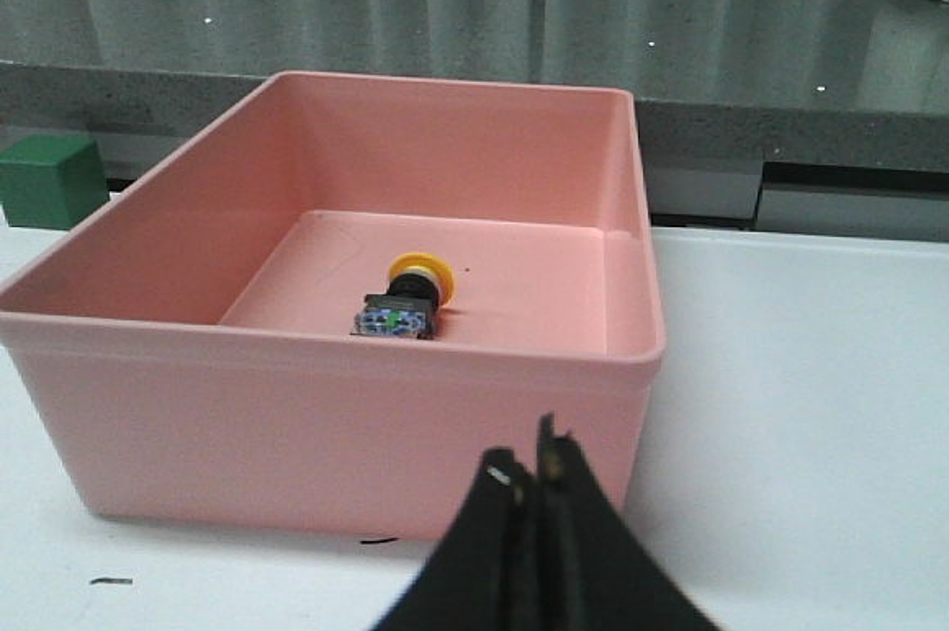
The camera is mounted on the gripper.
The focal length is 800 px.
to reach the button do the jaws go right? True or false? false
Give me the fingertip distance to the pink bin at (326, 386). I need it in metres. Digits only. 0.177
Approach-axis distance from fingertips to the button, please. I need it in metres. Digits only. 0.306
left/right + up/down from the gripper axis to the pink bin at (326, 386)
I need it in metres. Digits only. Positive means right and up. -0.071, -0.060
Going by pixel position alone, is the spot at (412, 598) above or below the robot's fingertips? below
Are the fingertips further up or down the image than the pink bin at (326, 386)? down
